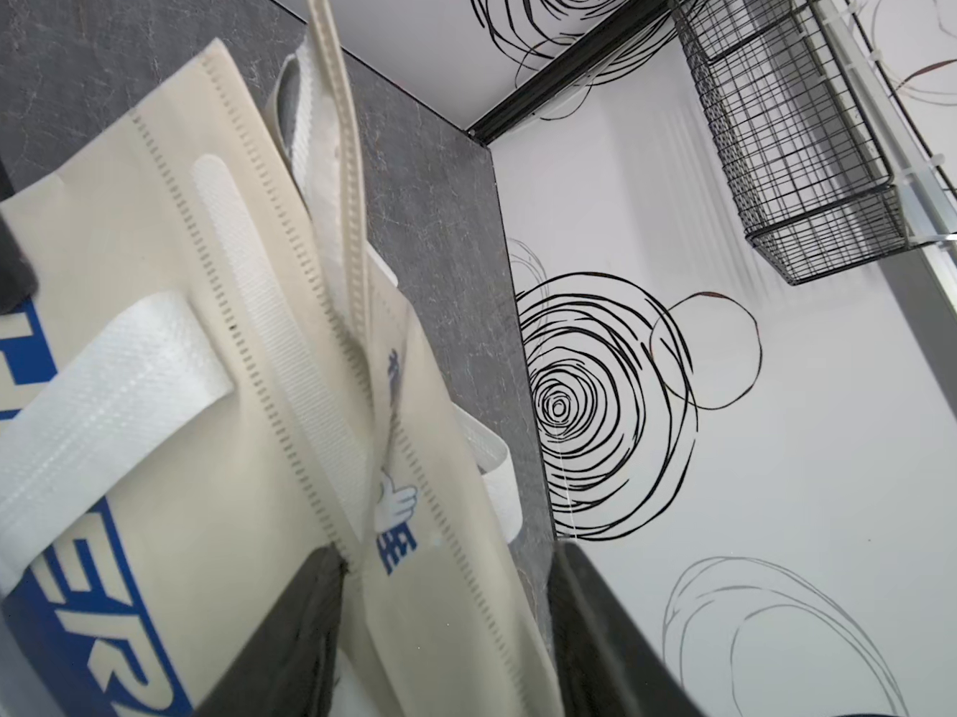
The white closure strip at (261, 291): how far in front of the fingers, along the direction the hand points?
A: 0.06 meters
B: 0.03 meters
B: 0.03 meters
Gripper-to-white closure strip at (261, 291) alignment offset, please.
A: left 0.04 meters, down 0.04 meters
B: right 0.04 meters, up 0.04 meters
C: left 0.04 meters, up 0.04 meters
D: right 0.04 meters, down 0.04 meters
C: left 0.04 meters, up 0.04 meters
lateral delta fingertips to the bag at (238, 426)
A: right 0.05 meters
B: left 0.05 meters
B: left 0.05 meters
